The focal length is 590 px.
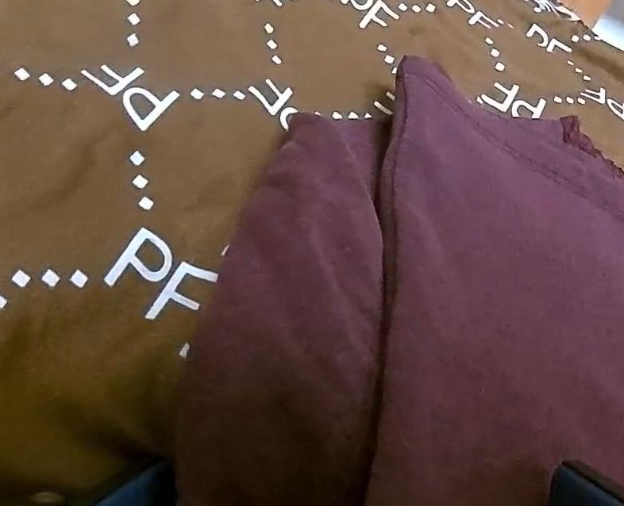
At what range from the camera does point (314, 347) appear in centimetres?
14.3

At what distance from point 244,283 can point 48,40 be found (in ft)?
0.367

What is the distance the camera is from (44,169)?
16.2cm

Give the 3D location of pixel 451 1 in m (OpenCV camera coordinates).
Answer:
(0.081, -0.155, 0.327)

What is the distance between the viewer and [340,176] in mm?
194

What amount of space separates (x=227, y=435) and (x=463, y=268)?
0.098 metres

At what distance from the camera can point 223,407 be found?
133 mm

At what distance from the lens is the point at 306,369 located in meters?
0.139

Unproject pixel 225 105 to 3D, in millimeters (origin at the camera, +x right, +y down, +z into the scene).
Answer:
(-34, -58, 222)

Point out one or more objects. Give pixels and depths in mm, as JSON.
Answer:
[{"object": "brown bedspread", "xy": [25, 153], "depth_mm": 159}]

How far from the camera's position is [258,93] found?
0.236 meters

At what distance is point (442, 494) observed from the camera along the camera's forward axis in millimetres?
125

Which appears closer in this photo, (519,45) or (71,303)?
(71,303)

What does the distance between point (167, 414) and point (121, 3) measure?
15.5cm

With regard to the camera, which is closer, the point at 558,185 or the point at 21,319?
the point at 21,319

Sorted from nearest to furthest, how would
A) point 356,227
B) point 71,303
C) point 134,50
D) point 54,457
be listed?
point 54,457 < point 71,303 < point 356,227 < point 134,50

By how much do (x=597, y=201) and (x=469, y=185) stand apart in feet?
0.273

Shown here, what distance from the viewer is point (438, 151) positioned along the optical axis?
0.790 feet
